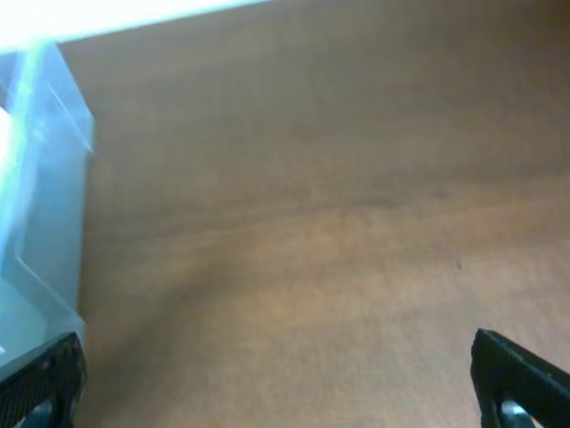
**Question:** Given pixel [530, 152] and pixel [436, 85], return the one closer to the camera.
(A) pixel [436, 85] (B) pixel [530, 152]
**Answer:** B

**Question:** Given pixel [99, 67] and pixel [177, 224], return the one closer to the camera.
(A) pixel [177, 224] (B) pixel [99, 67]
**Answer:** A

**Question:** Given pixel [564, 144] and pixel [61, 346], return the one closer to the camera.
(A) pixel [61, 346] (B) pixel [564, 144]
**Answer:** A

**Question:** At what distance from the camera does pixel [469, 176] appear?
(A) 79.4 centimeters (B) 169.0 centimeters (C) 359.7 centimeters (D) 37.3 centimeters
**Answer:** D

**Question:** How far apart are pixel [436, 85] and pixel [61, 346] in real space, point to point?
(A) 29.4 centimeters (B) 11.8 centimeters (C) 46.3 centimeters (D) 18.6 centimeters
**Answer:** C

